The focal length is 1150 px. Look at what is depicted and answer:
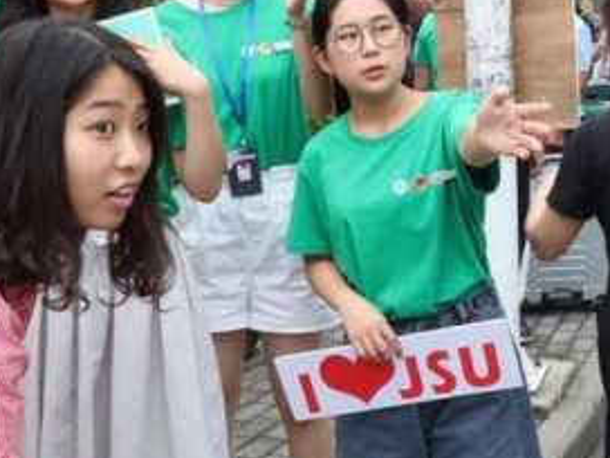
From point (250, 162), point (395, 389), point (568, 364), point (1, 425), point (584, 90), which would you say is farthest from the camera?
point (584, 90)

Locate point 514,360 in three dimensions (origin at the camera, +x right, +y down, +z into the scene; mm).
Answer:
(423, 266, 2400)

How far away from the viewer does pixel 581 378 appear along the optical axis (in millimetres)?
5081

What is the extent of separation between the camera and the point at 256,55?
9.78 ft

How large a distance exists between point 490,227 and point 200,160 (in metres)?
1.55

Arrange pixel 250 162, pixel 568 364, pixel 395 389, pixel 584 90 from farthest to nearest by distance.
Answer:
pixel 584 90 → pixel 568 364 → pixel 250 162 → pixel 395 389

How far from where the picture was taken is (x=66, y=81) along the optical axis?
1469 millimetres

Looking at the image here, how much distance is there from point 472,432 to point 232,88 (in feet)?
3.55

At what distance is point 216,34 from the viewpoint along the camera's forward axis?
3004mm

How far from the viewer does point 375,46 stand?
2486 millimetres

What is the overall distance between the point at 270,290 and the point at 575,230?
87 centimetres

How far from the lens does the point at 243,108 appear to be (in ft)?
9.85

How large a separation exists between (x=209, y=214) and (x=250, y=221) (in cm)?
11

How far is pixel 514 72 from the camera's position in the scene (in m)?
3.35

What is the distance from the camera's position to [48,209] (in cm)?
147

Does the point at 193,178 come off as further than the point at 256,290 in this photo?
No

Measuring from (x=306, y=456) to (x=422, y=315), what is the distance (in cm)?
75

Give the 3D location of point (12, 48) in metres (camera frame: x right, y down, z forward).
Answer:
(-0.38, -0.24, 1.48)

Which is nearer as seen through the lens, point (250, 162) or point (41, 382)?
point (41, 382)

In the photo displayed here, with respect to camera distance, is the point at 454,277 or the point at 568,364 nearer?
the point at 454,277

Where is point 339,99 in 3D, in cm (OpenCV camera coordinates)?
(9, -34, 303)

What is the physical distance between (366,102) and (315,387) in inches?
24.9

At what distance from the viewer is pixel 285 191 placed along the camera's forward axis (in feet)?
9.99
